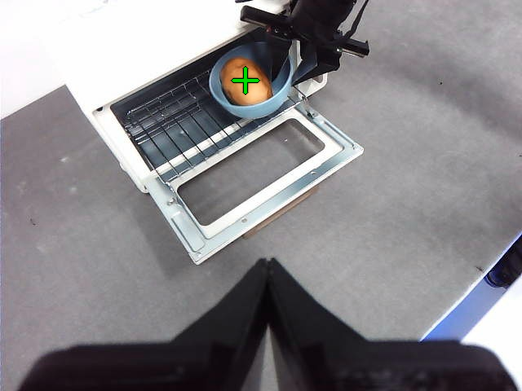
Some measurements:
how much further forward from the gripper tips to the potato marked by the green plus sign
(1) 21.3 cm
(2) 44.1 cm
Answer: 2
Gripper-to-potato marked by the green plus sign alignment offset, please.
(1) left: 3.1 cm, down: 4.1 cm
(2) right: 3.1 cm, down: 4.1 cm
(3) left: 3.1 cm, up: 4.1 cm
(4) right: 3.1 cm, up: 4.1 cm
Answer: 3
